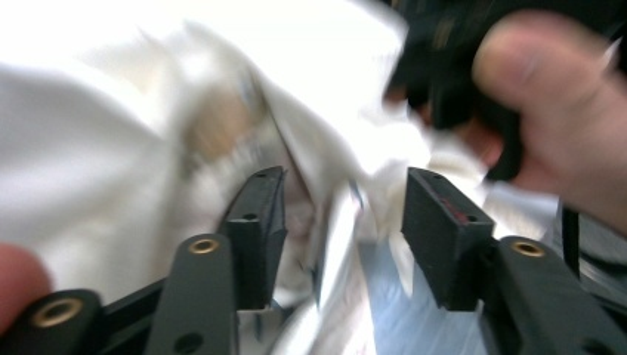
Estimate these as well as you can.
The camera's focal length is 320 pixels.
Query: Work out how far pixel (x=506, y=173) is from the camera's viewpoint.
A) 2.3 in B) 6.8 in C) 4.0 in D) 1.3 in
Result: B
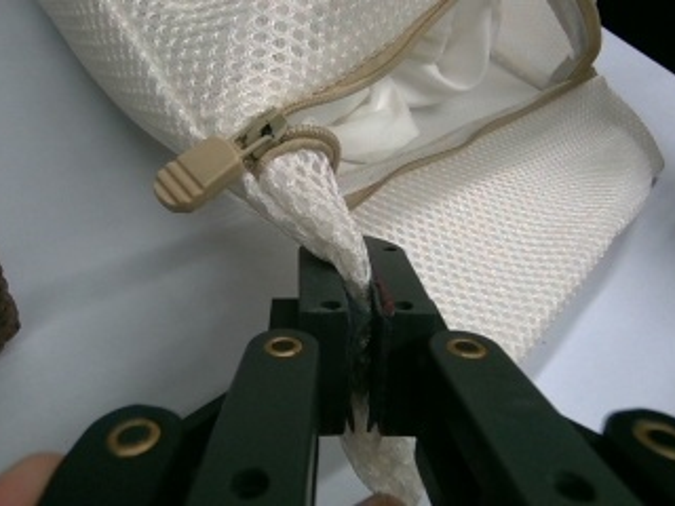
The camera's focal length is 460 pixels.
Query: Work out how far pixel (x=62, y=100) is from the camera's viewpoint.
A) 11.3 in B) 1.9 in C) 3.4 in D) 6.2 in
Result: D
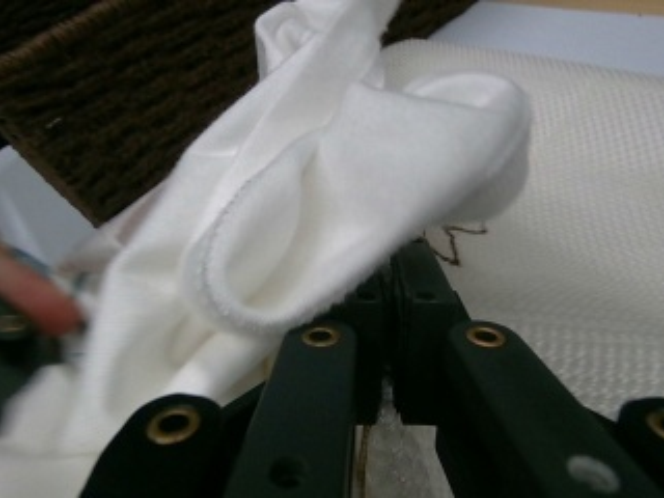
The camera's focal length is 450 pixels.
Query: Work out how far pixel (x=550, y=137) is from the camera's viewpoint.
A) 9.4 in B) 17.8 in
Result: A
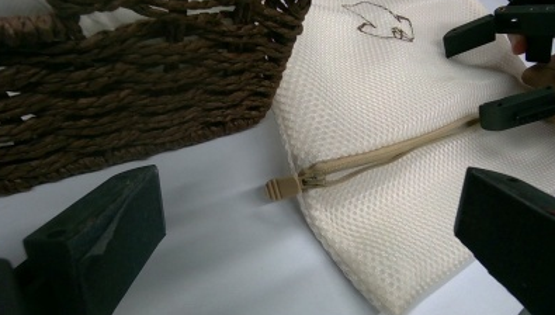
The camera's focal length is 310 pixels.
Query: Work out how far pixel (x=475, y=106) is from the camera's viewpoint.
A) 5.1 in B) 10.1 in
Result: B
